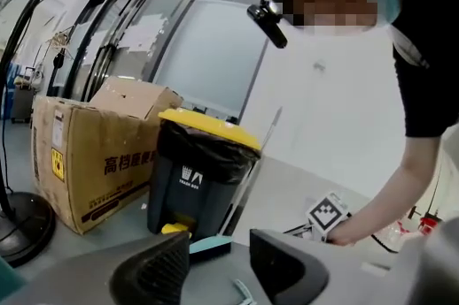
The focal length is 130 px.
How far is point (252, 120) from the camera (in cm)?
74.1
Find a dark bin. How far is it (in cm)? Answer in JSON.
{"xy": [205, 155], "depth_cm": 40.7}
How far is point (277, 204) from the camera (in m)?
0.616
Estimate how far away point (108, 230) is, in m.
0.455
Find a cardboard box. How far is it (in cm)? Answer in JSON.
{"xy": [103, 182], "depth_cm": 44.6}
